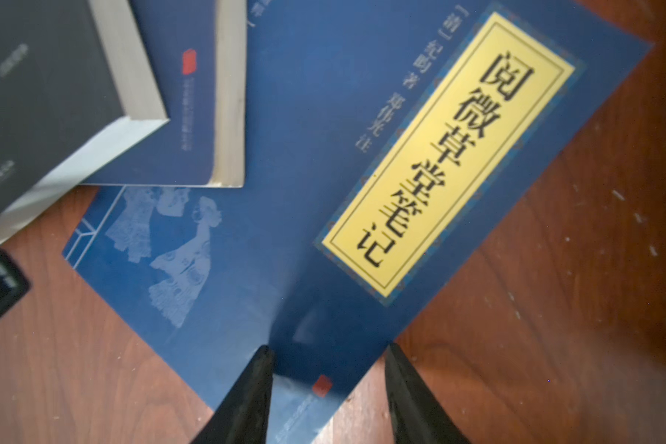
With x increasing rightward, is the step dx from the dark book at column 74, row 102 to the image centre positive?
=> Yes.
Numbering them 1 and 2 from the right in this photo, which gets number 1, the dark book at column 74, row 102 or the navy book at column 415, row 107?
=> The navy book.
